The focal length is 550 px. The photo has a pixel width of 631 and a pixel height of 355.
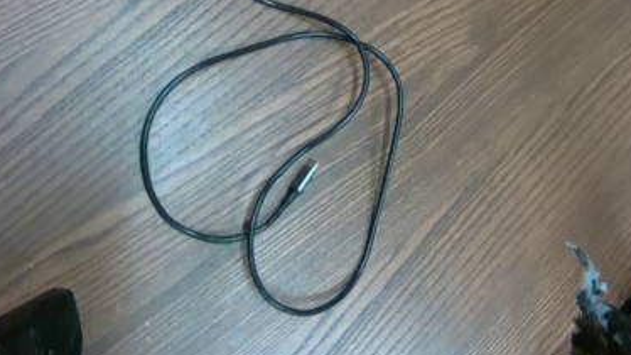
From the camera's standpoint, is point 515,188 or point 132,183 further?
point 515,188

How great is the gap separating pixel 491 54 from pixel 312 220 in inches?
9.00

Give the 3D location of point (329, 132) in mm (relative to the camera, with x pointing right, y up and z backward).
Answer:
(12, 37, -447)

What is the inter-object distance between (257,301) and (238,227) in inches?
2.33

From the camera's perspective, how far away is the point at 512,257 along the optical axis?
1.670 feet

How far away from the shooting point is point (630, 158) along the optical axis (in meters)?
0.56

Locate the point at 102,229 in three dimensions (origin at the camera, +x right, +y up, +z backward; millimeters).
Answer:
(-150, -36, -397)

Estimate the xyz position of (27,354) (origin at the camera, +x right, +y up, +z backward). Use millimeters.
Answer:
(-42, -26, -83)

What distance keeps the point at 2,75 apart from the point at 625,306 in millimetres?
587

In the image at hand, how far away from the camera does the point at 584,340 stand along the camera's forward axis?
9.4 cm

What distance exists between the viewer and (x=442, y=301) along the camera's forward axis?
48.6 centimetres

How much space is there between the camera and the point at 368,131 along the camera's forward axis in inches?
18.13

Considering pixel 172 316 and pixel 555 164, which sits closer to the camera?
pixel 172 316

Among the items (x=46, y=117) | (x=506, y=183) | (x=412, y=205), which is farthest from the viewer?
(x=506, y=183)

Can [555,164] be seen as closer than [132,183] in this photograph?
No

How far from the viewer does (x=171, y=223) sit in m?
0.41

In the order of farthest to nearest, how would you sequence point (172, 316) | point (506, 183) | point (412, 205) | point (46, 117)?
point (506, 183) → point (412, 205) → point (172, 316) → point (46, 117)

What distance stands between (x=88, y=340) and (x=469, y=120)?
13.91 inches

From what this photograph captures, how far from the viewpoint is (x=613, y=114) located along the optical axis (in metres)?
0.55

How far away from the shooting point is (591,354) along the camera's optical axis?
0.09 metres

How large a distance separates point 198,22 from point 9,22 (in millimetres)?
128

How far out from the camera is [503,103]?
0.50m

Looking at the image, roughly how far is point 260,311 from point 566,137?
1.095ft
